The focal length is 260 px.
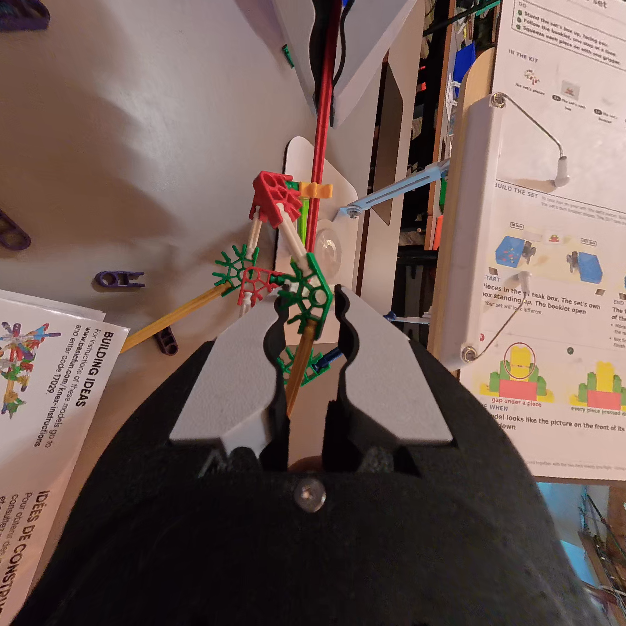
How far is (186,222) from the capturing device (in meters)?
0.193

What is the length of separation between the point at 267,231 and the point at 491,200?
7.37 inches

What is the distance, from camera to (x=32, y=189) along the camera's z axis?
0.130 meters

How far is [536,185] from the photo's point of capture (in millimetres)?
223

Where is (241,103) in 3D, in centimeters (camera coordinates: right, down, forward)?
(-6.1, -17.7, 22.2)

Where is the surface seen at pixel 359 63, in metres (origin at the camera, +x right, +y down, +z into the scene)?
(0.020, -0.108, 0.114)

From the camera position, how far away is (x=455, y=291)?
0.655 ft

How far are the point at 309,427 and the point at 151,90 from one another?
14.06 inches

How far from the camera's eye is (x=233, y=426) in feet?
0.213

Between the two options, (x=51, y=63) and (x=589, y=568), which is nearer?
(x=51, y=63)

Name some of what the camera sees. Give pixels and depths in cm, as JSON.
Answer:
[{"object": "printed booklet", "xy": [51, 389], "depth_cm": 12.7}, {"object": "white table", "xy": [135, 135], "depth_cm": 16.3}, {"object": "red rod", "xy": [321, 118], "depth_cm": 12.9}, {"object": "yellow rod", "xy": [298, 365], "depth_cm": 12.3}, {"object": "instruction board", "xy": [558, 271], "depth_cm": 22.5}]

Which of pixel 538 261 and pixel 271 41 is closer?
pixel 538 261

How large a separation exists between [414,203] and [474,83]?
185.4 centimetres

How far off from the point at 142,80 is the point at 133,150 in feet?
0.146

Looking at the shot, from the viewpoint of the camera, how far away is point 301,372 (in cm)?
12.4

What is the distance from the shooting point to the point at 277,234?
270 millimetres

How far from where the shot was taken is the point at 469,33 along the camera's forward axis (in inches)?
79.80

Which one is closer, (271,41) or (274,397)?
(274,397)
